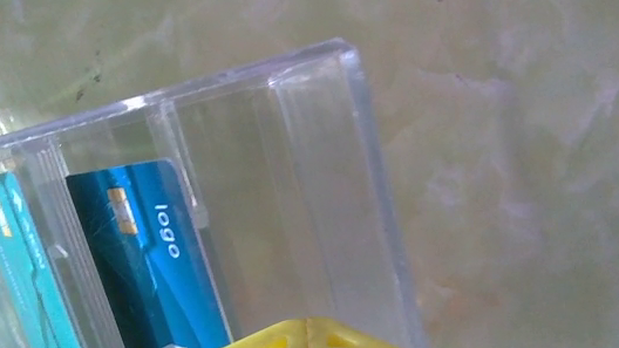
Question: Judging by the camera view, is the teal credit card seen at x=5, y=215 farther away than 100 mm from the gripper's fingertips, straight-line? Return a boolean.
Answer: False

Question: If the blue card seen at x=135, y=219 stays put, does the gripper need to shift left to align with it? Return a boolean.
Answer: True

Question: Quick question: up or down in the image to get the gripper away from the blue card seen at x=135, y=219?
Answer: Down

